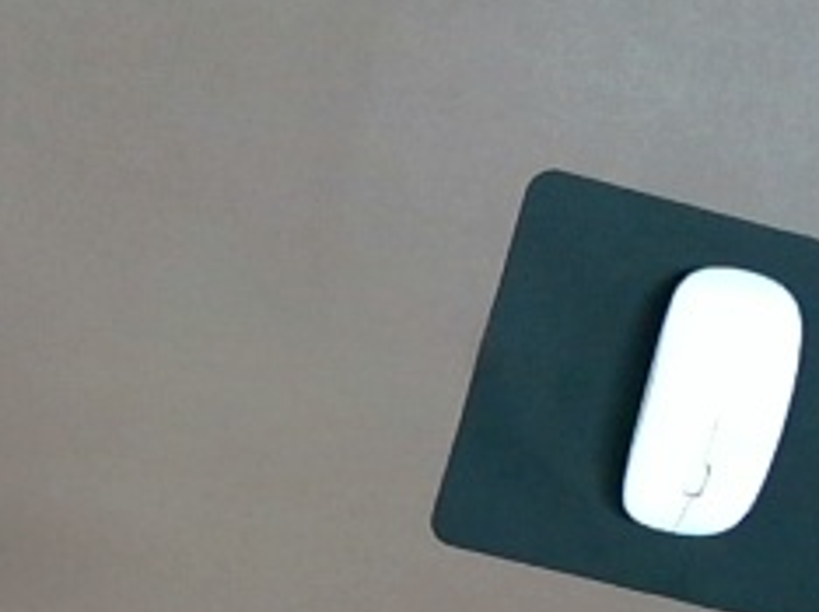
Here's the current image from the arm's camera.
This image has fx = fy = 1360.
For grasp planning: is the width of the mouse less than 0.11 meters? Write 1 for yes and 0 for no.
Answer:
1
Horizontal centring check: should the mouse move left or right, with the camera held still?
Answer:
left
